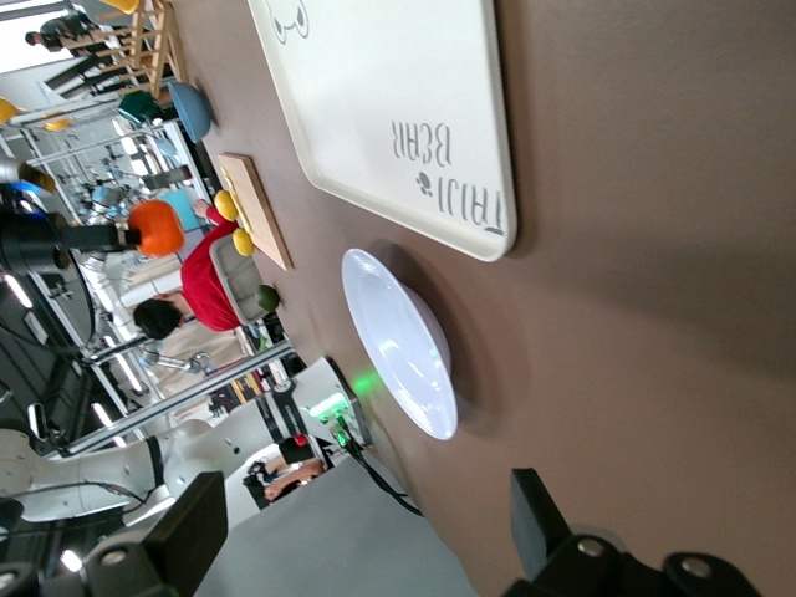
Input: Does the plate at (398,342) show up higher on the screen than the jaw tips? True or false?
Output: True.
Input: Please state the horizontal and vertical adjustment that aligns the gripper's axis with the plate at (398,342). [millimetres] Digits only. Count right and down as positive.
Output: (12, 35)
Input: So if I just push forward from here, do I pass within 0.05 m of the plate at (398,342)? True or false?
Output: True.
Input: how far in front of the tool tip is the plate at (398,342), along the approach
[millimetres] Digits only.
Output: 394
